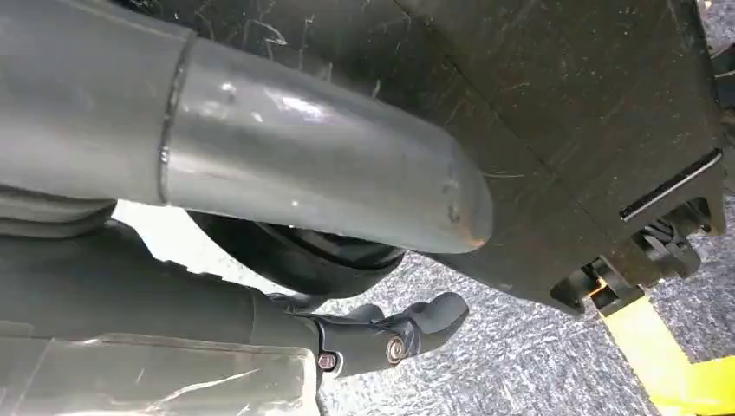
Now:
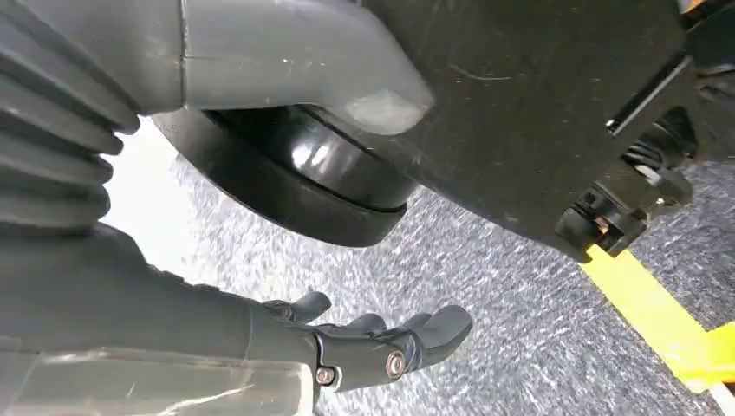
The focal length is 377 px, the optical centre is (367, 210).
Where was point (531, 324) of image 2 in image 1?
[520, 327]
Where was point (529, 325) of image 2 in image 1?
[518, 328]
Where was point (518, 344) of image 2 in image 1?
[504, 344]
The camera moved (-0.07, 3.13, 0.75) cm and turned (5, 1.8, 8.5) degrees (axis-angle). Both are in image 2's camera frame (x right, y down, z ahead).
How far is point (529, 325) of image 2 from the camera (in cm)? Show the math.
Same point in image 1: (518, 328)
Lens distortion: small
With the camera's turn undone = (518, 328) rotated by (-5, -1.8, -8.5) degrees = (527, 340)
Disparity in y = 340 - 325 = 15 px
Pixels from centre = 340 - 210 = 130 px
Depth = (focal length * move down - pixels from centre * move ahead) / disparity = (377 * 3.13 - 130 * 0.75) / 15 = (1180.01 - 97.5) / 15 = 1082.51 / 15 = 72.2 cm
